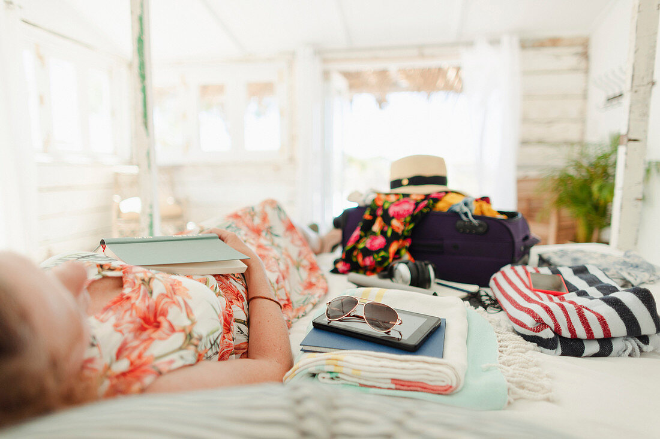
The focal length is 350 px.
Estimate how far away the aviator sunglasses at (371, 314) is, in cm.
79.9
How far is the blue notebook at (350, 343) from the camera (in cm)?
72.6
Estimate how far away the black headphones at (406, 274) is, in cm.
126.3
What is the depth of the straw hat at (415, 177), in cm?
214.8
